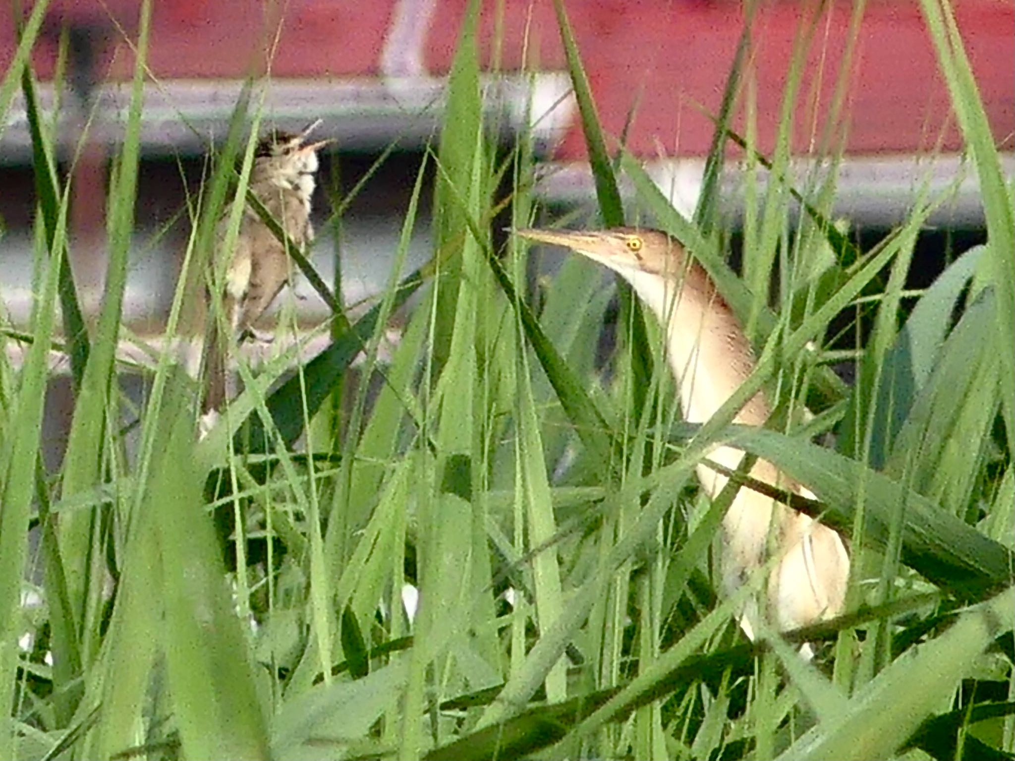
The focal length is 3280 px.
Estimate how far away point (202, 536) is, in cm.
148.6
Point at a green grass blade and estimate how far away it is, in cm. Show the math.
Position in the image: (49, 221)
Edge pixels: (28, 66), (79, 385)
Apparent size = √((79 − 28)² + (385 − 66)²) = 323 px
Physical size ≈ 18.0 cm
Distance = focal length × physical size ÷ apparent size = 3280 × 18.0 ÷ 323 = 182.8 cm
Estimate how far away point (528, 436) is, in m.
1.721
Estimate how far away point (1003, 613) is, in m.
1.518
